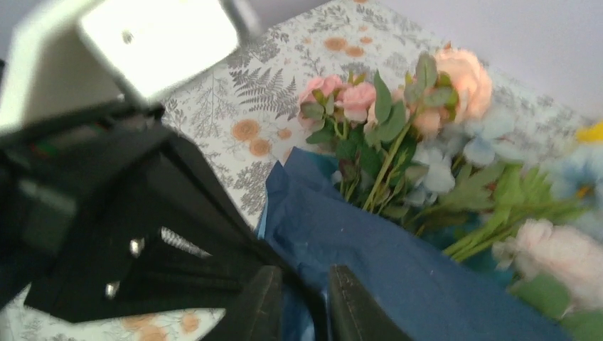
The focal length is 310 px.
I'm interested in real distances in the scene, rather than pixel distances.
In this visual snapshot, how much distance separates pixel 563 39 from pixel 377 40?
0.26 meters

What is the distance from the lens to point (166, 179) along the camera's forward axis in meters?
0.10

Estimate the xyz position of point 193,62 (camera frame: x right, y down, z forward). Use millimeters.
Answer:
(-29, -29, 81)

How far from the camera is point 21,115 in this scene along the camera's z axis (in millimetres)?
78

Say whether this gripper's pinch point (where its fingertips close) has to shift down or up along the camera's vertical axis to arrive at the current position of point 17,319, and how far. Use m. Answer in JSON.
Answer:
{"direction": "down", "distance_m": 0.116}

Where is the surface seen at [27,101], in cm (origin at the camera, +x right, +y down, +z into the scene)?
(-7.0, -1.8, 7.7)

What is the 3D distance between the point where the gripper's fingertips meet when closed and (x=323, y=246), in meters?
0.16

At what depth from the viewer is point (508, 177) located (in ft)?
0.96

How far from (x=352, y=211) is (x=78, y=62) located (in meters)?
0.22

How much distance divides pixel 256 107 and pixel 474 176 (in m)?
0.31

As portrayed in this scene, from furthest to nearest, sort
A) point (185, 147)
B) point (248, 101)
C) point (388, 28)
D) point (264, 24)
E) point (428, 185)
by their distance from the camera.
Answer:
point (264, 24) → point (388, 28) → point (248, 101) → point (428, 185) → point (185, 147)

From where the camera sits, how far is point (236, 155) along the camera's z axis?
41.2 cm

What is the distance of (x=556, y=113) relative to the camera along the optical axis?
1.359ft

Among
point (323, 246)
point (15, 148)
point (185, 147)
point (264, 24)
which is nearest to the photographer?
point (15, 148)

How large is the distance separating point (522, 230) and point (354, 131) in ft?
0.60

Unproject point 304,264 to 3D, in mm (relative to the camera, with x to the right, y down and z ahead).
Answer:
(1, 75, 249)

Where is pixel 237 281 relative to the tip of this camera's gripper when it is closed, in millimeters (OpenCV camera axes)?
(-30, 13, 36)

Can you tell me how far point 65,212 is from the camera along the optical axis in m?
0.07

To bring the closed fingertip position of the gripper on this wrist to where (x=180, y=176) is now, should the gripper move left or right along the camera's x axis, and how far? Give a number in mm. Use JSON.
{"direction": "left", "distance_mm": 46}

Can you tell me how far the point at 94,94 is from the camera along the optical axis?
0.10 m

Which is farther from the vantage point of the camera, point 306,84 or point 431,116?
point 306,84

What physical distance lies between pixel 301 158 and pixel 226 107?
200 millimetres

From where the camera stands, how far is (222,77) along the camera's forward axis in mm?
505

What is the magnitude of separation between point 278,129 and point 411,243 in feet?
0.83

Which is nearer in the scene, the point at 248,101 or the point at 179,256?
the point at 179,256

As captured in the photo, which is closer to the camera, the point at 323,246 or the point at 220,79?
the point at 323,246

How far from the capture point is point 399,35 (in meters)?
0.54
